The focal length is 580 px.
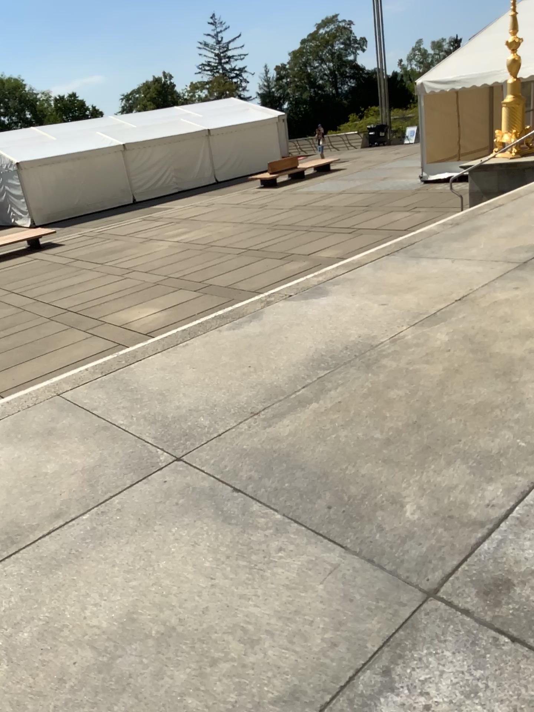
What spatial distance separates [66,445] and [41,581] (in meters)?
1.07

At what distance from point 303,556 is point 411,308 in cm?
249

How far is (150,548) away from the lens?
220 cm

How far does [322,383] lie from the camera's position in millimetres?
3211

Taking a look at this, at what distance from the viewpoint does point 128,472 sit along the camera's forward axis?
266cm

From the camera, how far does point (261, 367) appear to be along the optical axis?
11.6 ft

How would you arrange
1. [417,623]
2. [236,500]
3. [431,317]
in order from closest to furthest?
[417,623] < [236,500] < [431,317]

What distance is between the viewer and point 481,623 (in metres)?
1.66

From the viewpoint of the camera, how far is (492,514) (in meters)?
2.08

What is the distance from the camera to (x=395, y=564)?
1923mm

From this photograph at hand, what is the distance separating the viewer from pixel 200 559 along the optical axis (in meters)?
2.10

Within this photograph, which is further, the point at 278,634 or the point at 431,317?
the point at 431,317

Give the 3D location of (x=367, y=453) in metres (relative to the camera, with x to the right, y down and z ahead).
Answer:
(0.44, 0.46, 2.56)

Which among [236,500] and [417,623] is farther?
[236,500]

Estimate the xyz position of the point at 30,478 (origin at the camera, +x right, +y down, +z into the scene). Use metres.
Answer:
(-1.12, 0.62, 2.79)

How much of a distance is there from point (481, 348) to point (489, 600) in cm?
185

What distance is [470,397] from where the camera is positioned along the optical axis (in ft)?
9.39

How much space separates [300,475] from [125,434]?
108 centimetres

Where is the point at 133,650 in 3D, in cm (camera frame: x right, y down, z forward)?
(-40, 92, 177)

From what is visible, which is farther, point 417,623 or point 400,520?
point 400,520

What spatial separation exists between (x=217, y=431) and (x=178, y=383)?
0.63m

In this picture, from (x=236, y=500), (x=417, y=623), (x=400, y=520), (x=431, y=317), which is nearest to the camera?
(x=417, y=623)

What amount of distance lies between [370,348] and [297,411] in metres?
0.82
